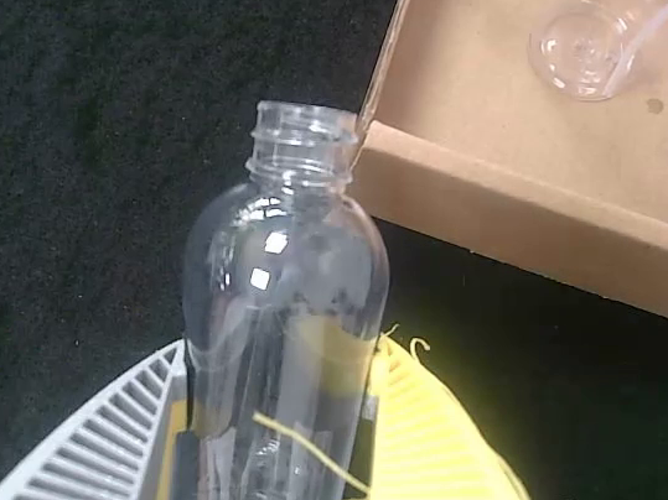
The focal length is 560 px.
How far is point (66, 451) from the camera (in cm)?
9.3
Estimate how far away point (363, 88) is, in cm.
20.5
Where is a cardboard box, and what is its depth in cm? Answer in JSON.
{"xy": [601, 227], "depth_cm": 14.9}
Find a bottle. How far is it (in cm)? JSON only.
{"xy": [285, 288], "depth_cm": 10.4}
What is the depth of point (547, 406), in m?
0.185
